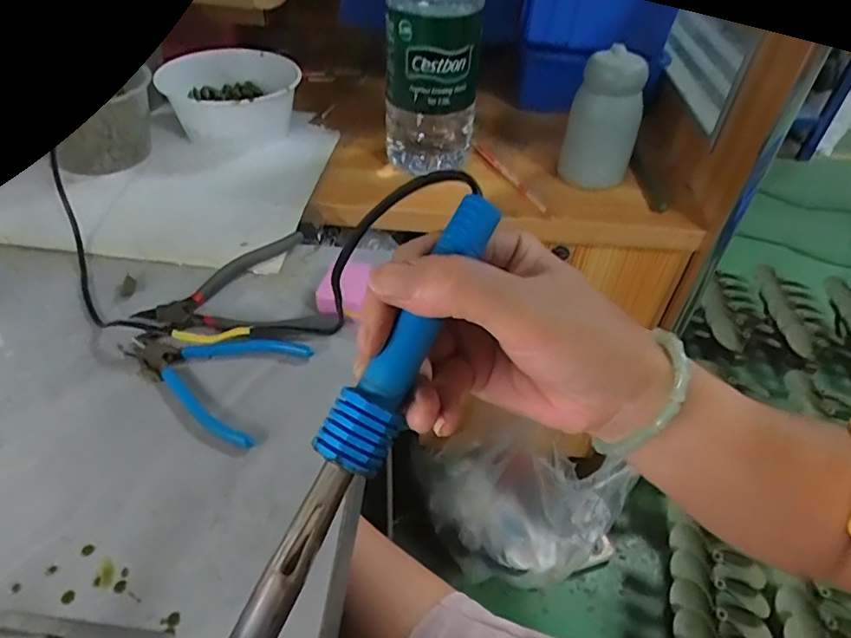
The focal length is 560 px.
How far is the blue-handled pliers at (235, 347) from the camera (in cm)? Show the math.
Edges: (133, 354), (313, 353)
Actual size parallel to the image plane ≈ 14.6 cm
Apparent size = √((313 − 133)² + (354 − 353)²) = 180 px
Distance = focal length × actual size / apparent size = 560 × 14.6 / 180 = 45.4 cm
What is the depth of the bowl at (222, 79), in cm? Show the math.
Edges: (153, 81), (301, 81)
Actual size parallel to the image plane ≈ 19.0 cm
Apparent size = 301 − 153 = 148 px
Distance = focal length × actual size / apparent size = 560 × 19.0 / 148 = 71.9 cm
